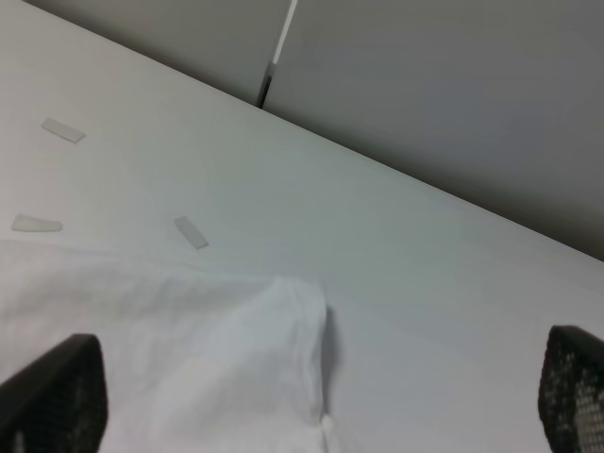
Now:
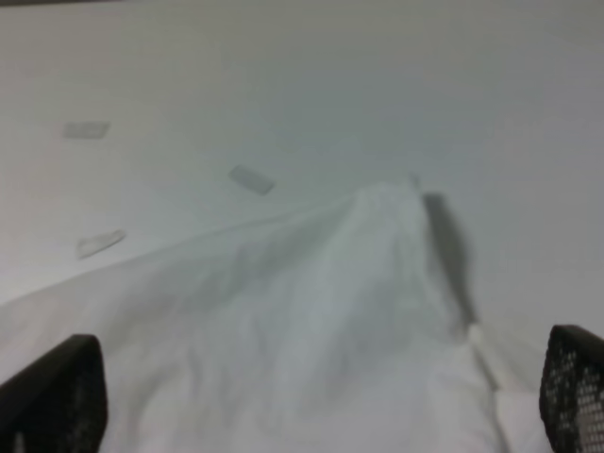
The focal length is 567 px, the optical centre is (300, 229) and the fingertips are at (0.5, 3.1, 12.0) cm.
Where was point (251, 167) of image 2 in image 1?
[194, 223]
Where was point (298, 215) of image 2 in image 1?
[220, 276]
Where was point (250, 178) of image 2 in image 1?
[189, 231]
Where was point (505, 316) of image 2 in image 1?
[353, 419]
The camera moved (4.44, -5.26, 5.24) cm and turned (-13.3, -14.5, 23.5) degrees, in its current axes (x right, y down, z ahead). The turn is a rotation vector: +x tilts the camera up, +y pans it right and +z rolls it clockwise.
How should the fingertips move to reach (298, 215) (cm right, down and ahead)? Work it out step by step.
In image 1: (220, 276)
Lens distortion: small
Corrected for the turn = (220, 276) rotated by (13.3, 14.5, -23.5) degrees = (359, 145)
Parallax in y = 145 - 215 = -70 px
Pixels from centre = 145 - 229 = -84 px
Depth = (focal length * move down - pixels from centre * move ahead) / parallax = (567 * (-5.26) - (-84) * 5.24) / (-70) = (-2982.42 - (-440.16)) / (-70) = -2542.26 / (-70) = 36.3 cm
Right of the camera = (x - centre x) * depth / focal length = (298 - 300) * 36.3 / 567 = -0.1 cm
Down from the camera = (y - centre y) * depth / focal length = (215 - 229) * 36.3 / 567 = -0.9 cm
From the fingertips = (right, down, depth) - fingertips = (-0.1, -0.9, 36.3) - (0.5, 3.1, 12.0) = (-0.6, -4.0, 24.3) cm
Is that point where the fingertips would close? no
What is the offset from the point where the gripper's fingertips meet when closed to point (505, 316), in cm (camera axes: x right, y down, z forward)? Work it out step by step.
In image 1: (353, 419)
Lens distortion: small
Corrected for the turn = (353, 419) rotated by (13.3, 14.5, -23.5) degrees = (544, 225)
Parallax in y = 225 - 316 = -91 px
Pixels from centre = 225 - 229 = -4 px
Depth = (focal length * move down - pixels from centre * move ahead) / parallax = (567 * (-5.26) - (-4) * 5.24) / (-91) = (-2982.42 - (-20.96)) / (-91) = -2961.46 / (-91) = 32.5 cm
Right of the camera: about 11.6 cm
Down from the camera: about 4.9 cm
From the fingertips = (right, down, depth) - fingertips = (11.6, 4.9, 32.5) - (0.5, 3.1, 12.0) = (11.1, 1.8, 20.5) cm
Is that point where the fingertips would close? no
